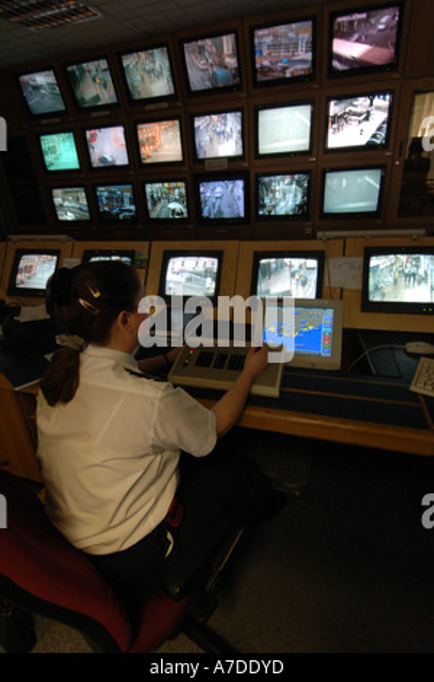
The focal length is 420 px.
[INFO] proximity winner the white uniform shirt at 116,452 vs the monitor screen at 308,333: the white uniform shirt
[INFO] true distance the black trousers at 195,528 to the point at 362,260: 118 cm
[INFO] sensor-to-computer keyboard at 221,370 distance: 145 cm
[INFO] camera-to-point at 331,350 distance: 151 cm
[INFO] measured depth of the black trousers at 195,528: 116 cm
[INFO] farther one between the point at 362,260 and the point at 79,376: the point at 362,260
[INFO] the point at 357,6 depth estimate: 216 cm
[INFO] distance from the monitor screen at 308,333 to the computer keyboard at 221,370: 36 cm
